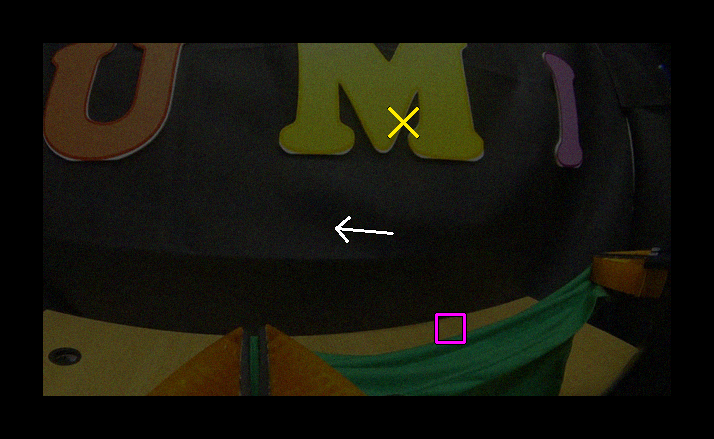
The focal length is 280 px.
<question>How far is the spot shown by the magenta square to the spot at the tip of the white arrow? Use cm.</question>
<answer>32.7 centimetres</answer>
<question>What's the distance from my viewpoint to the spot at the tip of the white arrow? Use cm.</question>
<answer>38.5 centimetres</answer>
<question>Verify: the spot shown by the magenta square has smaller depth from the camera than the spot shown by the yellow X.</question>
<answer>nope</answer>
